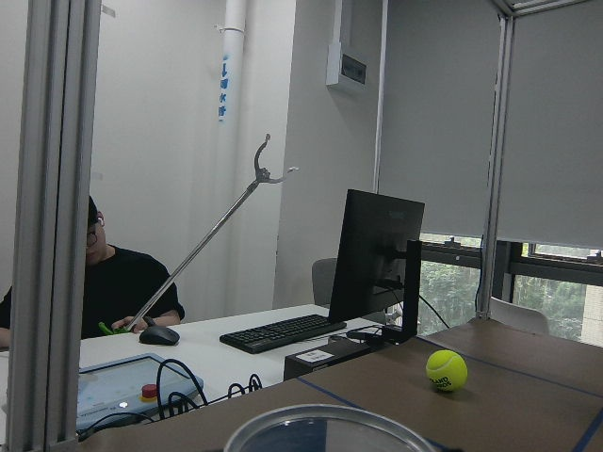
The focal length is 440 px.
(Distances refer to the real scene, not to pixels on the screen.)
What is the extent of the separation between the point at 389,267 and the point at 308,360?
401 millimetres

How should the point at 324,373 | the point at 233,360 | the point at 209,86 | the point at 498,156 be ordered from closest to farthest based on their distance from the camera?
the point at 324,373
the point at 233,360
the point at 498,156
the point at 209,86

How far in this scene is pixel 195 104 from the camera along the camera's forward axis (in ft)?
8.942

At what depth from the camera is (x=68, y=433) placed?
1.529 ft

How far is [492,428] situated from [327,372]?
0.929ft

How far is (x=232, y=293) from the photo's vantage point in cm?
267.2

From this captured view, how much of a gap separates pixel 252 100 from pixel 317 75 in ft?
1.379

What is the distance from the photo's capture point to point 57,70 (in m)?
0.447

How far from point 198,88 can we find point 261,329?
6.314ft

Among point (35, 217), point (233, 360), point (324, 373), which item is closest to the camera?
point (35, 217)

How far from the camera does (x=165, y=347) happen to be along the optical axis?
1144 millimetres

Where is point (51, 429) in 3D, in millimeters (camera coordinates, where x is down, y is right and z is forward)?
(211, -261, 454)

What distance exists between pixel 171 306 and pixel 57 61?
1316 millimetres

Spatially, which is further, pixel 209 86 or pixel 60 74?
pixel 209 86

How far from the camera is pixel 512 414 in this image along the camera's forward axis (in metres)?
0.677

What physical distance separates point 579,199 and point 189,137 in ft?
7.172

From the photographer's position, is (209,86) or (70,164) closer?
(70,164)

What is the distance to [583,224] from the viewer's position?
7.095ft

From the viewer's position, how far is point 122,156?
242.4 centimetres

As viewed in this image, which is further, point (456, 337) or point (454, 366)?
point (456, 337)

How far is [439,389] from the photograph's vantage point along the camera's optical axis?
2.478 ft

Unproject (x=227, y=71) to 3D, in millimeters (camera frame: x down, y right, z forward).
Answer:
(-989, -467, 2758)

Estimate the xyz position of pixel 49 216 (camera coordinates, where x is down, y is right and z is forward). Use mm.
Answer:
(-12, -257, 444)
